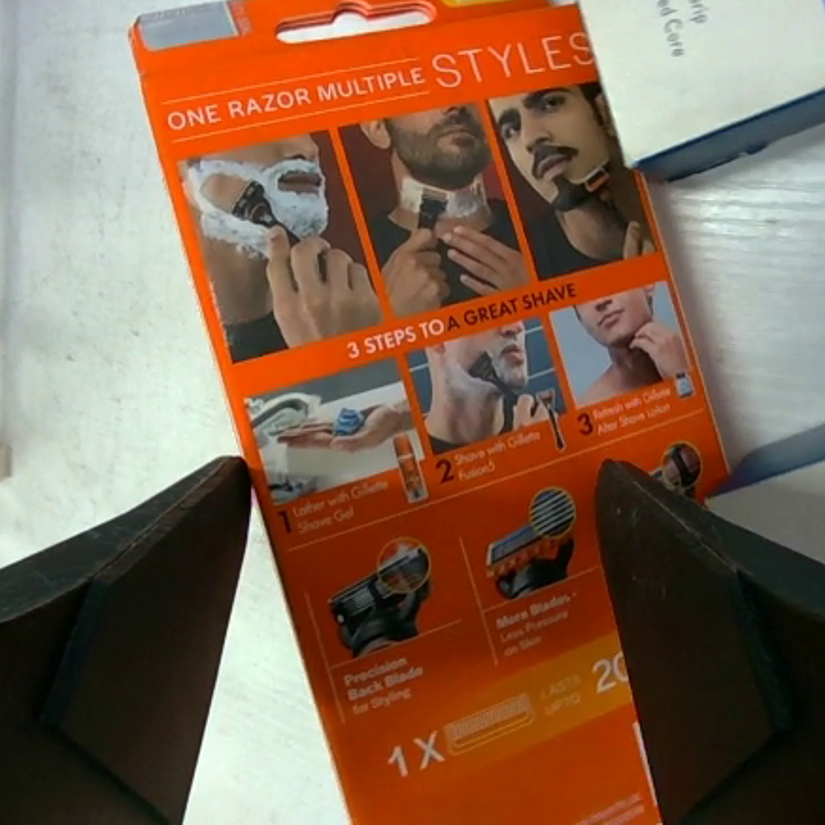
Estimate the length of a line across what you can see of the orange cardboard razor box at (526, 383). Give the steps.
Actual span: about 9.8 cm
Opposite edges: (250, 463), (687, 337)
Span in the image = sqrt((687 - 250)^2 + (463 - 337)^2) = 455 px
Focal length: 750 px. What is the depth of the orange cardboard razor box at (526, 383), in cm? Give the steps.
Depth = focal length * actual span / span in the image = 750 * 9.8 / 455 = 16.2 cm
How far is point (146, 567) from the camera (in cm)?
9.6
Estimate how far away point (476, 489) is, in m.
0.15
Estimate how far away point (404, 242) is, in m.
0.15
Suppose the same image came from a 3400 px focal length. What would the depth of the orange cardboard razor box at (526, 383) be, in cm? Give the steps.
Depth = focal length * actual span / span in the image = 3400 * 9.8 / 455 = 73.2 cm
